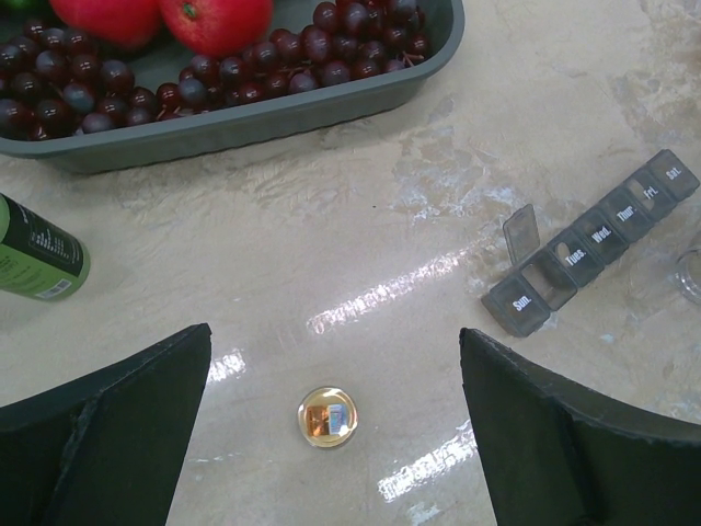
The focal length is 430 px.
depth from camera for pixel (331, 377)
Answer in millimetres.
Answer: 290 mm
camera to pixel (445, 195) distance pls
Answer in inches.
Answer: 13.1 in
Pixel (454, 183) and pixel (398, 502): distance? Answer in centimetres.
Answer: 23.2 cm
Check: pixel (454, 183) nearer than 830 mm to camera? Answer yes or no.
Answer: Yes
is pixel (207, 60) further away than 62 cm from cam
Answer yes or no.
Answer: No
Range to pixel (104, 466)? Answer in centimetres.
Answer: 8.4 cm
